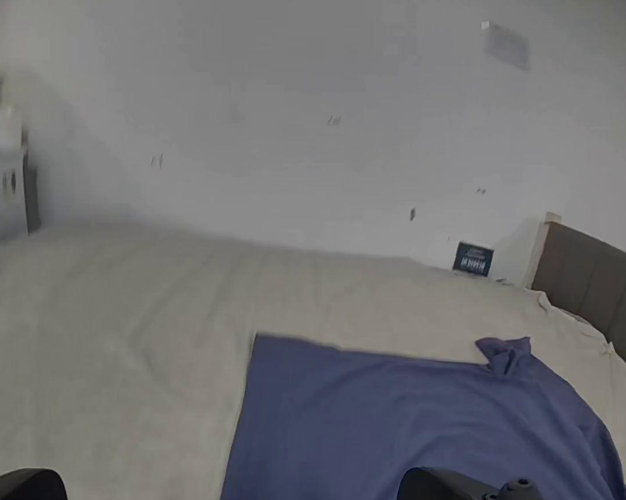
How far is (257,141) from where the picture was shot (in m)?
1.14

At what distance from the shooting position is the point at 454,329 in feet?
2.31

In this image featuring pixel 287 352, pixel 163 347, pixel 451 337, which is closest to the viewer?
pixel 163 347

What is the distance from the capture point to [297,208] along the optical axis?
1.21 metres

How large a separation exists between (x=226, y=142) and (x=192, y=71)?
306 millimetres

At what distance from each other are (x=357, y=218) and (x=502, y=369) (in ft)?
2.59

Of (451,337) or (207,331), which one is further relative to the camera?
(451,337)

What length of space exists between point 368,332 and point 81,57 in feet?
4.80

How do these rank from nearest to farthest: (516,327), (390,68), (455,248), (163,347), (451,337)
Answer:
(163,347)
(451,337)
(516,327)
(390,68)
(455,248)

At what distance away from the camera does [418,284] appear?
3.174ft

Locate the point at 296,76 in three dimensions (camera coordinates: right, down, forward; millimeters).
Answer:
(-28, -622, 1087)

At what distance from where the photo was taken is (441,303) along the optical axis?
844mm

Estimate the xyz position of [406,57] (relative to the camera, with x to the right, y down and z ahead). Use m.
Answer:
(0.372, -0.707, 1.075)

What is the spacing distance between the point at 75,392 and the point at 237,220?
3.107 feet

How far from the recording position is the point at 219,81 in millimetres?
1075

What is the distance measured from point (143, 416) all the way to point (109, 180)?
115.1 cm

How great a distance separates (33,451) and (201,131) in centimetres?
113.0

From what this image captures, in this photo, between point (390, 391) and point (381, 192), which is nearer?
point (390, 391)

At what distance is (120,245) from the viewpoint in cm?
89.7

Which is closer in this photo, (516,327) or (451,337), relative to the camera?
(451,337)

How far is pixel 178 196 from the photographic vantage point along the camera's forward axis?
1177mm

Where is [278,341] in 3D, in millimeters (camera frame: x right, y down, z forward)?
(-55, 150, 521)

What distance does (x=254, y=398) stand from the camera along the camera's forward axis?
0.38 metres
